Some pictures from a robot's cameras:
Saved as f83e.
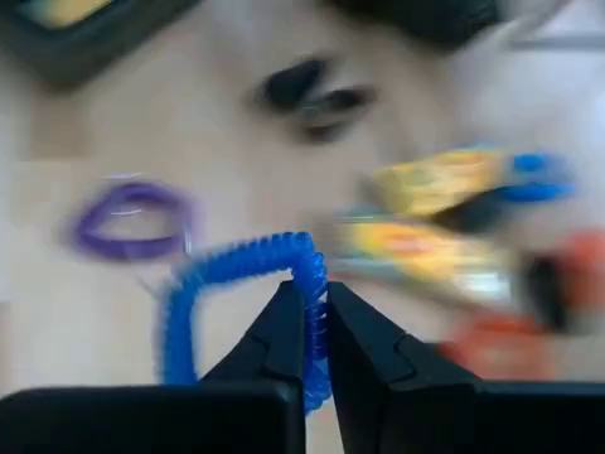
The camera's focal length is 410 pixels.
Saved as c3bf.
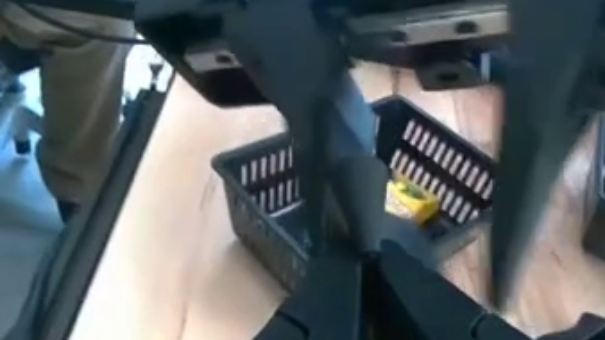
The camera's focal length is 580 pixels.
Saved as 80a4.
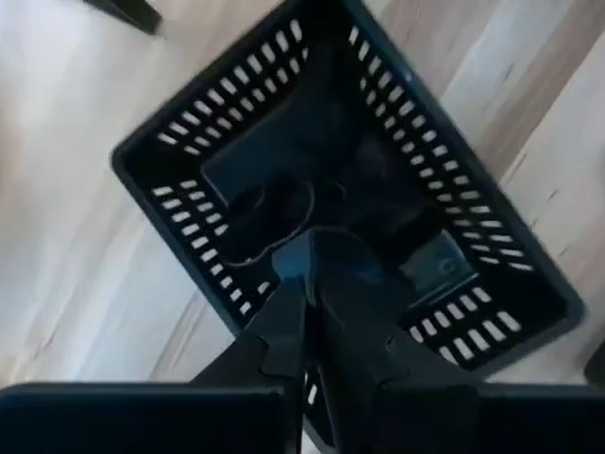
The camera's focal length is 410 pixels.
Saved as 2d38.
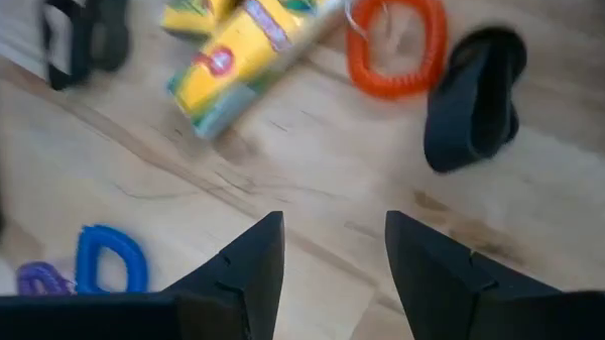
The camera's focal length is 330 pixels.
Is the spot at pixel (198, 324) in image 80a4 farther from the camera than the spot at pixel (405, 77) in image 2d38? yes
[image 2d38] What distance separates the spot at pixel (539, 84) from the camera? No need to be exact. 13 centimeters
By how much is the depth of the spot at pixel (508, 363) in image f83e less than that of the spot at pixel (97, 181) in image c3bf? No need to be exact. 13 centimeters
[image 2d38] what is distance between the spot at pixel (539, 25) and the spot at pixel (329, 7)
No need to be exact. 9 centimeters
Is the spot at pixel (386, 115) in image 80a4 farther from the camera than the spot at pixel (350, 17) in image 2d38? yes
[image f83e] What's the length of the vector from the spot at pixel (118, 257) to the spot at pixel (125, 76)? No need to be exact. 11 centimeters
